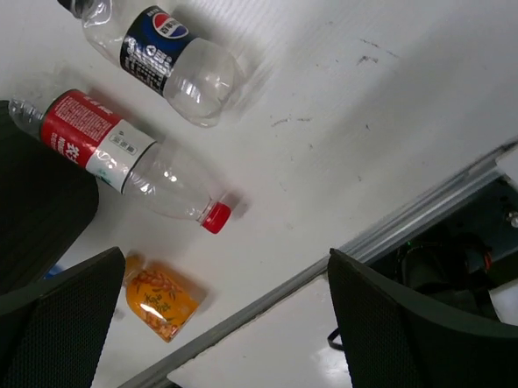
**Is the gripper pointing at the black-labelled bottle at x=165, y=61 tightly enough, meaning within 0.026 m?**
No.

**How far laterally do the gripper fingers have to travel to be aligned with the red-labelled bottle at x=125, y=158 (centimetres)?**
9.9 cm to the left.

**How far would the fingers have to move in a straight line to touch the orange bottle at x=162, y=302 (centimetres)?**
Around 30.8 cm.

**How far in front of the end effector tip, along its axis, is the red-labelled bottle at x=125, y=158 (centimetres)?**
Around 15.6 cm.

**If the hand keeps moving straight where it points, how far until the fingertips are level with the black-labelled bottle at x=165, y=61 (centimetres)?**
Around 16.4 cm.

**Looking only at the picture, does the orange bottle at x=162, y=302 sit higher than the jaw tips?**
No.

